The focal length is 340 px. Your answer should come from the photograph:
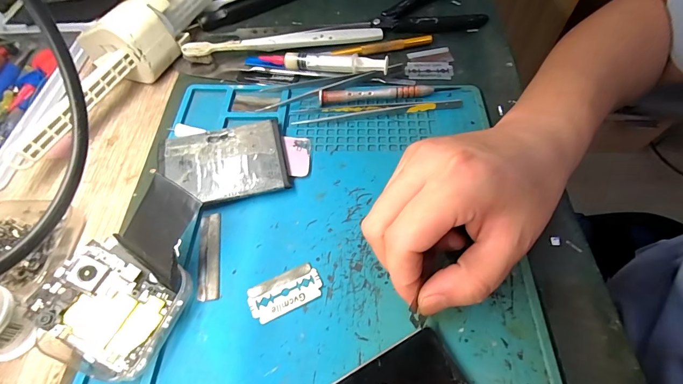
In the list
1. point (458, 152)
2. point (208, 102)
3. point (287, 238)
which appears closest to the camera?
point (458, 152)

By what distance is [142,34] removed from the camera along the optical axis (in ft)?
0.902

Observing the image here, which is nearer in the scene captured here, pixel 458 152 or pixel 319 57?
pixel 458 152

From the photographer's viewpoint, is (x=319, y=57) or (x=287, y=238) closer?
(x=287, y=238)

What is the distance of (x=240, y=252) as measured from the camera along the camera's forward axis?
0.703 ft

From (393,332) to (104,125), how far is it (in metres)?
0.280

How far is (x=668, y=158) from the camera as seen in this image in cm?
116.0

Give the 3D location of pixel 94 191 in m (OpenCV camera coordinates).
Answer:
(-0.179, 0.000, 0.246)

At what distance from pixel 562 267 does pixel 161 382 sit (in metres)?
0.235

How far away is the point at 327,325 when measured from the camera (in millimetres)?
189

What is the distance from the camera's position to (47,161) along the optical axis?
0.263 m

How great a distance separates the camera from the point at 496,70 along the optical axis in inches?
11.65

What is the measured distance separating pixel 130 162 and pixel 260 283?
0.151 m

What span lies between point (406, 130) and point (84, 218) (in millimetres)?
239

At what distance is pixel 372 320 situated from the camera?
19.0cm

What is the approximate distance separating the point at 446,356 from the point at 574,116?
0.157 m

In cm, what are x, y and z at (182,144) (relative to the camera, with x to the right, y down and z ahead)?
(-11.6, -3.4, 24.7)

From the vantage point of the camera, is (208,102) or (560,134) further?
(208,102)

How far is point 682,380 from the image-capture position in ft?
0.835

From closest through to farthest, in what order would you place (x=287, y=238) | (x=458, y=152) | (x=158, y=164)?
(x=458, y=152), (x=287, y=238), (x=158, y=164)

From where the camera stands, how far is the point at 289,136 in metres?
0.266

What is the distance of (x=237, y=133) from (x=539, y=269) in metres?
0.222

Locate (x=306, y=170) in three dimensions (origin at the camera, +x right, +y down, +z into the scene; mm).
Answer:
(-25, -15, 242)
